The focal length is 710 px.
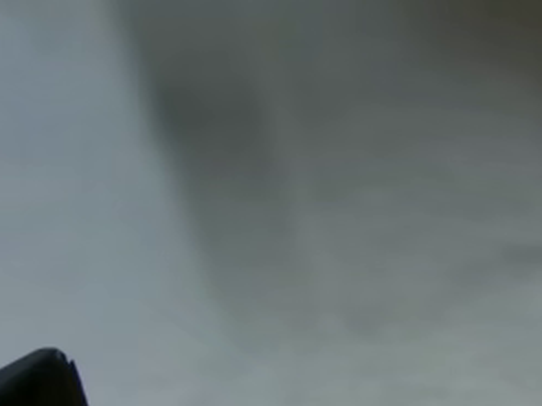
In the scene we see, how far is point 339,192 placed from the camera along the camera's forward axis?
14.6 cm

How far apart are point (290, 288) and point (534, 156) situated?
0.065 meters

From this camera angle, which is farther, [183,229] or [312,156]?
[183,229]

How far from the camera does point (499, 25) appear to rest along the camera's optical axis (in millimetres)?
114

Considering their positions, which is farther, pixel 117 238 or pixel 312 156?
pixel 117 238

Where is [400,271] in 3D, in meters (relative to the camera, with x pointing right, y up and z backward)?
(0.029, -0.015, -0.157)

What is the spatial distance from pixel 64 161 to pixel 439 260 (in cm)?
8.1

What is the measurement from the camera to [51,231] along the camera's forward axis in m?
0.172

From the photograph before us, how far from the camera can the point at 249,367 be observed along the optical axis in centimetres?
19.0

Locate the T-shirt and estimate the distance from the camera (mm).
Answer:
[374, 66], 125 mm

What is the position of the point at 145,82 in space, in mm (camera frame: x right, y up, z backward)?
(-23, 23, -139)

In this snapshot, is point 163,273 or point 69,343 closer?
point 163,273

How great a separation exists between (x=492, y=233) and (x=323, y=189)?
36 millimetres

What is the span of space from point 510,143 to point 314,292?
0.197ft

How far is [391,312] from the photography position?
0.546 feet

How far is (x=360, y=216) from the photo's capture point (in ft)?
0.490

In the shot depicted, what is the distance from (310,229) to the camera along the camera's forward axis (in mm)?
155

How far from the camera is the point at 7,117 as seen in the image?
0.152m
